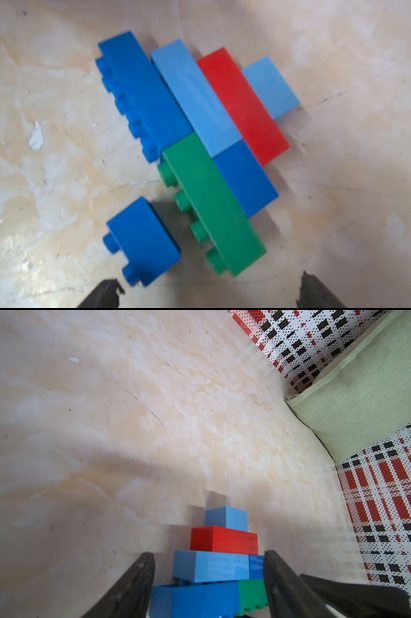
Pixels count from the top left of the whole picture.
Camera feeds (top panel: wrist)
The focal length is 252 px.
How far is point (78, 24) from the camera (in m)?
0.173
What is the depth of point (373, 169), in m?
0.167
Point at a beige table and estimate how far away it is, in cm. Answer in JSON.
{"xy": [407, 206], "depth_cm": 16.2}
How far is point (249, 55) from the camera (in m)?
0.180
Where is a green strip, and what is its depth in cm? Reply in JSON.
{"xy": [213, 202], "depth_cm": 12.0}
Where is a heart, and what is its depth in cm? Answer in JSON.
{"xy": [205, 128], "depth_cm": 13.0}
